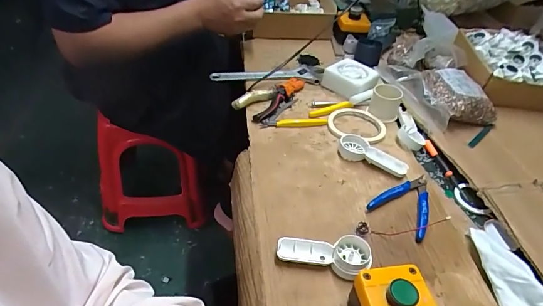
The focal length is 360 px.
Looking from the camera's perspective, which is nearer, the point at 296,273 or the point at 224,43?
the point at 296,273

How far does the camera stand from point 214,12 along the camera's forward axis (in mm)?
695

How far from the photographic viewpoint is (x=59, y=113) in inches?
40.40

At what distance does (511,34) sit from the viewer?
0.767 metres

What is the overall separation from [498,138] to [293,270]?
46.9cm

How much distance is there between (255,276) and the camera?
42.9 centimetres

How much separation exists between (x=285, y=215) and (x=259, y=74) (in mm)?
324

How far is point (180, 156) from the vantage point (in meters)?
1.008

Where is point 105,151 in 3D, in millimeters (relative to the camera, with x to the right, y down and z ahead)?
(-488, -5, 1056)

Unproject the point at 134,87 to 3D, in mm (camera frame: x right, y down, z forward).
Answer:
(-339, -162, 892)

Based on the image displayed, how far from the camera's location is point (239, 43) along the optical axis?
0.833m

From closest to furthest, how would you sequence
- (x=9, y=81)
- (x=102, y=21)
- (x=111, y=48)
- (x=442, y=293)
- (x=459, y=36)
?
(x=442, y=293) → (x=102, y=21) → (x=459, y=36) → (x=111, y=48) → (x=9, y=81)

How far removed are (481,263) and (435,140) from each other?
22.8 centimetres

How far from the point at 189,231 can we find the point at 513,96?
1.006 meters

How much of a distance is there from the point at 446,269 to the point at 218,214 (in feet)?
2.971

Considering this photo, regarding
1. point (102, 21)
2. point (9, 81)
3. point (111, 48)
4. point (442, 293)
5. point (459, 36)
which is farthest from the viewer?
point (9, 81)

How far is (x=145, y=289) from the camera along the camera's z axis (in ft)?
1.169

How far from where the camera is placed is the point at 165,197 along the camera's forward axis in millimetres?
1153

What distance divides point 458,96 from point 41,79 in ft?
3.363

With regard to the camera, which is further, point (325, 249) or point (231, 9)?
point (231, 9)

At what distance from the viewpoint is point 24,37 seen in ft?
3.054

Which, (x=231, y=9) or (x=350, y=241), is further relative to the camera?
(x=231, y=9)

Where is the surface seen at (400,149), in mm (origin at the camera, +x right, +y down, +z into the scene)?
(216, -6, 605)
